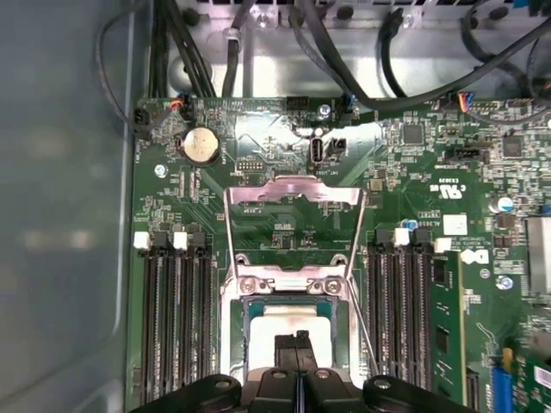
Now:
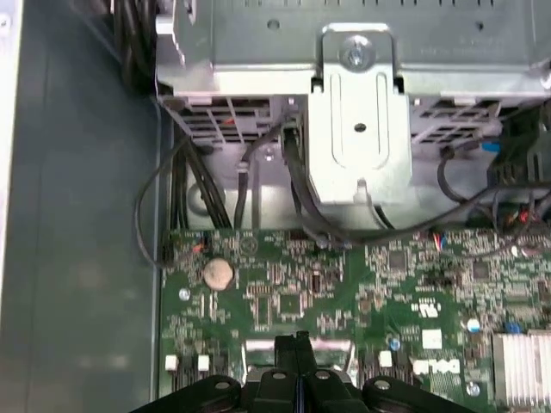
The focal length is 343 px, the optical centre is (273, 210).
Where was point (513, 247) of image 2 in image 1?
[550, 119]
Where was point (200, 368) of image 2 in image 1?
[177, 247]
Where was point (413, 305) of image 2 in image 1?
[432, 186]
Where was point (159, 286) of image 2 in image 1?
[131, 161]
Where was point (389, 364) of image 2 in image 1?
[406, 242]
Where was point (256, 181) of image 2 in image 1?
[247, 53]
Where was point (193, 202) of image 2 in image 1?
[175, 77]
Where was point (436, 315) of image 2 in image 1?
[459, 196]
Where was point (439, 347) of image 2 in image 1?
[463, 233]
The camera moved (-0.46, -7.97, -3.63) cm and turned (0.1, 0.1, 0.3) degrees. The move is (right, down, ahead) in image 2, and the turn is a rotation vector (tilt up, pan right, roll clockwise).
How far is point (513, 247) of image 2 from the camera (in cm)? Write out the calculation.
Same point in image 1: (550, 119)
Lens distortion: small
With the camera's turn undone = (550, 119) rotated by (-0.1, -0.1, -0.3) degrees = (548, 118)
Shift in y = 118 - 247 = -129 px
Pixels from centre = 118 - 210 = -92 px
Depth = (focal length * move down - pixels from centre * move ahead) / shift = (343 * (-7.97) - (-92) * (-3.63)) / (-129) = (-2733.71 - 333.96) / (-129) = -3067.67 / (-129) = 23.8 cm
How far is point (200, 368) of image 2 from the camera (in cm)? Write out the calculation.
Same point in image 1: (177, 247)
Lens distortion: small
With the camera's turn undone = (177, 247) rotated by (-0.1, -0.1, -0.3) degrees = (177, 248)
Shift in y = 248 - 368 = -120 px
Pixels from centre = 248 - 210 = 38 px
Depth = (focal length * move down - pixels from centre * move ahead) / shift = (343 * (-7.97) - 38 * (-3.63)) / (-120) = (-2733.71 - (-137.94)) / (-120) = -2595.77 / (-120) = 21.6 cm
